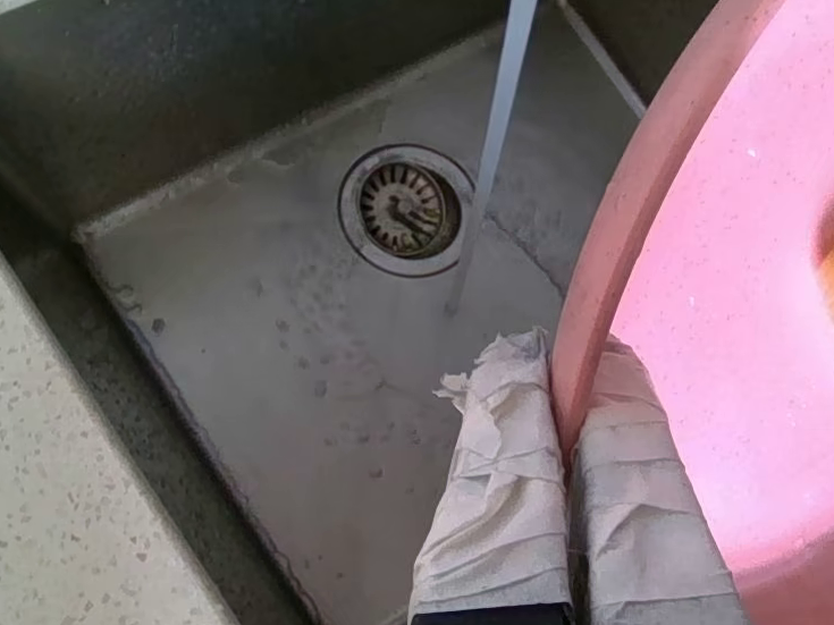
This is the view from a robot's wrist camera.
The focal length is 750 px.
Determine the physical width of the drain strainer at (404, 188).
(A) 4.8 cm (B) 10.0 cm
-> B
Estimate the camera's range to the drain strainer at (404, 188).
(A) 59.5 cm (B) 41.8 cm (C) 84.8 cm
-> A
